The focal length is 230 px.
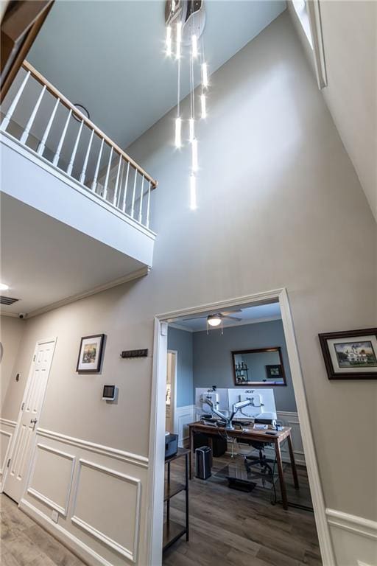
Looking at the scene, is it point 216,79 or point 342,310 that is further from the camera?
point 216,79

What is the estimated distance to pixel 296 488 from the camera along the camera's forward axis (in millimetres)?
3334

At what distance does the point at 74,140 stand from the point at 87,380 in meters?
4.32

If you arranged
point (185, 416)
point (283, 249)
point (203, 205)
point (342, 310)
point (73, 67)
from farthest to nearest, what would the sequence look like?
point (185, 416), point (73, 67), point (203, 205), point (283, 249), point (342, 310)

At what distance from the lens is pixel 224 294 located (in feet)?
6.88

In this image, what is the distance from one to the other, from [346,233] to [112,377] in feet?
8.73

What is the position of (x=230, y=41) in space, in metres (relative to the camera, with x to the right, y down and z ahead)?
(0.58, -3.36, 3.20)

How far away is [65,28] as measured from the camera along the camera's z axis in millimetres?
2992

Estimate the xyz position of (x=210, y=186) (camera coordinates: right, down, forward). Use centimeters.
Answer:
(25, -112, 266)

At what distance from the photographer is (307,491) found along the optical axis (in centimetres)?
324

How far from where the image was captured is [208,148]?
9.66 feet

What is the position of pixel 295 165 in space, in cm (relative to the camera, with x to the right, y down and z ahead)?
(96, -105, 205)

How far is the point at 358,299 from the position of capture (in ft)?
4.77

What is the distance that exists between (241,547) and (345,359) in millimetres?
2312

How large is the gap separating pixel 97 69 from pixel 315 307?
4.40 m

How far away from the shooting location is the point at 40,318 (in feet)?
13.9

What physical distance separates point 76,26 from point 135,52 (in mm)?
767

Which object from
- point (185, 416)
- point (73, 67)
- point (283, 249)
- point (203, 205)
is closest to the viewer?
point (283, 249)

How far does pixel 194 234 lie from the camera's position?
2.59 meters

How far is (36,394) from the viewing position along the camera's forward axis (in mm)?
3551

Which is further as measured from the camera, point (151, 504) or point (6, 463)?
point (6, 463)

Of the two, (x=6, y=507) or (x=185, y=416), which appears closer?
(x=6, y=507)

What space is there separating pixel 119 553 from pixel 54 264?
278cm
